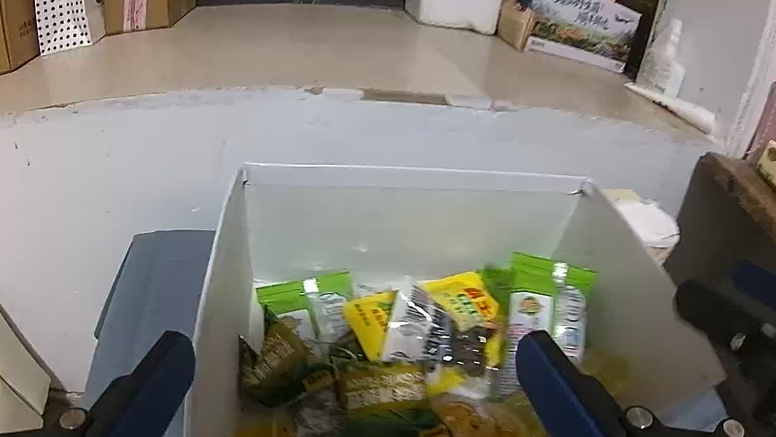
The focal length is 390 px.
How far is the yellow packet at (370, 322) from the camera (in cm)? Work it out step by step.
Real size ≈ 3.1 cm
Edge pixels: (344, 316), (387, 327)
Size in pixels = √((387 − 344)² + (327 − 316)²) = 44 px
Depth = focal length × real size / size in pixels = 390 × 3.1 / 44 = 27.5 cm
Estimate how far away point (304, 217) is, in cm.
28.9
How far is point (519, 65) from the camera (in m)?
0.53
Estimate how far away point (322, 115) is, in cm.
36.7
